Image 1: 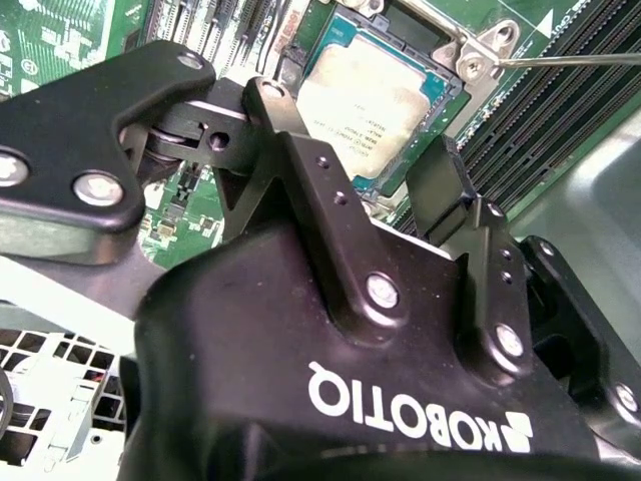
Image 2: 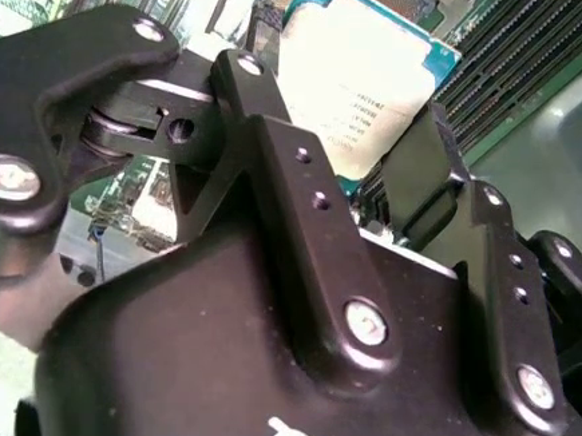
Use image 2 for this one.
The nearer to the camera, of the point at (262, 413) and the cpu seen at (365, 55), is the point at (262, 413).
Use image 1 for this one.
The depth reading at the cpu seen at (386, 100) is 139mm.
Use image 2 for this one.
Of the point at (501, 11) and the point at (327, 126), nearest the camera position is the point at (327, 126).
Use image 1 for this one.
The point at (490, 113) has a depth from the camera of 147mm.
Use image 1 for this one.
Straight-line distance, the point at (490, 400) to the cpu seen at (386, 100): 105mm.
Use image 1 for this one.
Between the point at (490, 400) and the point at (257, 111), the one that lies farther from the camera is the point at (257, 111).
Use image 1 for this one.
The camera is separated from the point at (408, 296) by 65mm.
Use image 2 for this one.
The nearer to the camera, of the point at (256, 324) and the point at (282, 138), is the point at (256, 324).
